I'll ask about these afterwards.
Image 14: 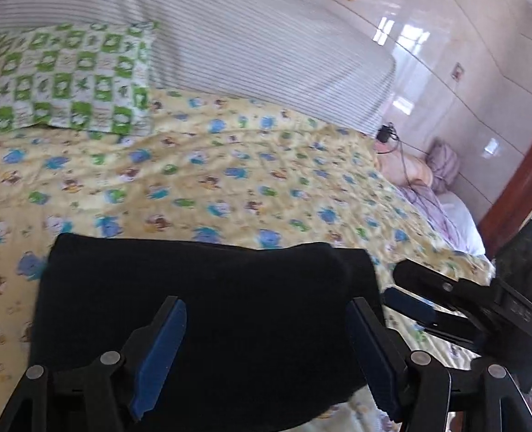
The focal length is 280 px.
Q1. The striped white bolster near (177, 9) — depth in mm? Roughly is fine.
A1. Its depth is about 434mm.

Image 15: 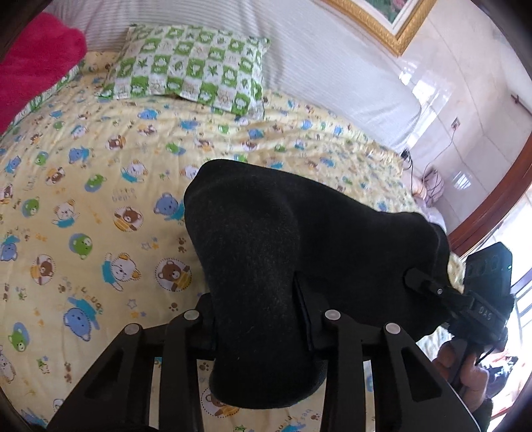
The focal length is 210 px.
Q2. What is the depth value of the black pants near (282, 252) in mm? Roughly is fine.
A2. Depth: 111mm.

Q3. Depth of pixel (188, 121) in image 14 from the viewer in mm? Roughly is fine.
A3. It's about 492mm away.

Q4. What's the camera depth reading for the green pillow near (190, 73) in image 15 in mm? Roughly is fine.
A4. Close to 292mm.

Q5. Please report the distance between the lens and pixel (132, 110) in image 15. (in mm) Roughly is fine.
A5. Looks like 250mm.

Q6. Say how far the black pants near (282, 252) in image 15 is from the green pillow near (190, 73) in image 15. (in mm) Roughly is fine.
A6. It comes to 380mm.

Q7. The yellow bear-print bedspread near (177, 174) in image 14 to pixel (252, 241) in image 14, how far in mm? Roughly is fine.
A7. Around 153mm, point to point.

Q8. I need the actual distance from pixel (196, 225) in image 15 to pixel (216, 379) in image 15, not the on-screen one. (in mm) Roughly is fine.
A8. About 83mm, straight-line.

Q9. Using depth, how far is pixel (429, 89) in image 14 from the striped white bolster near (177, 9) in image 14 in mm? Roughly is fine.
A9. Around 1210mm.

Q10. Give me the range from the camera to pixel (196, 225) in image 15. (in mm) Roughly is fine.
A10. It's roughly 115mm from the lens.

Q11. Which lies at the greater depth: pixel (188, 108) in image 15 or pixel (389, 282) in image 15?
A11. Pixel (188, 108) in image 15 is deeper.

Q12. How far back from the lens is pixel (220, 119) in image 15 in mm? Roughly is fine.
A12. Around 343mm.

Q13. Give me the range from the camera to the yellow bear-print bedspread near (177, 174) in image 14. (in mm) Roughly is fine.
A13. It's 386mm away.

